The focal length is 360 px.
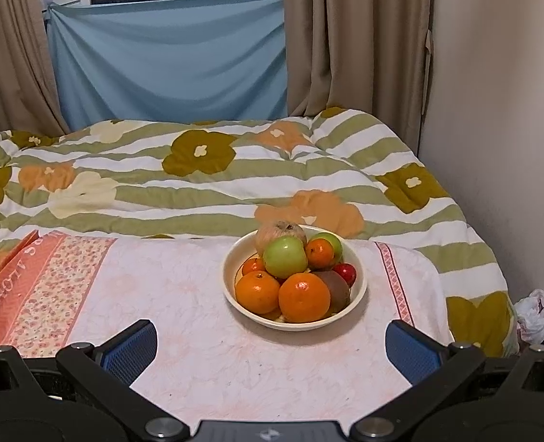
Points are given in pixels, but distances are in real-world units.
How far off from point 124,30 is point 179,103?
45.9cm

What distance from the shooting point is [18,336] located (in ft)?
1.307

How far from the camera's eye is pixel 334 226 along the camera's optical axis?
0.895 metres

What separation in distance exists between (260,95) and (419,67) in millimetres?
745

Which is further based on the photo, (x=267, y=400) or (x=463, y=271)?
(x=463, y=271)

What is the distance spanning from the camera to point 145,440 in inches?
2.04

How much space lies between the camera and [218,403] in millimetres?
349

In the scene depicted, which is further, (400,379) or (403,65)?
(403,65)

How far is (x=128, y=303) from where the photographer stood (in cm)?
46.5

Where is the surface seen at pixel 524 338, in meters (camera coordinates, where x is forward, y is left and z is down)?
(0.725, -0.660, 0.295)

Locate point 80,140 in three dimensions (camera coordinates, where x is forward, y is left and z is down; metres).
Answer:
(1.374, 0.831, -0.362)

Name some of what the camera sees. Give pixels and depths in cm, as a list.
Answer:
- fruit bowl (352,301): 45.8 cm

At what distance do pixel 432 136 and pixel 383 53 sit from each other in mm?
420

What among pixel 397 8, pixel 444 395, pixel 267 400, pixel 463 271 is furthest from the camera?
pixel 397 8

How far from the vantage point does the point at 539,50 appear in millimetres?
705

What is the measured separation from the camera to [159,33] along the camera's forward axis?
142.9 cm

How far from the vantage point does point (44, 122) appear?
1448 mm

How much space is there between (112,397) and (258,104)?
67.08 inches
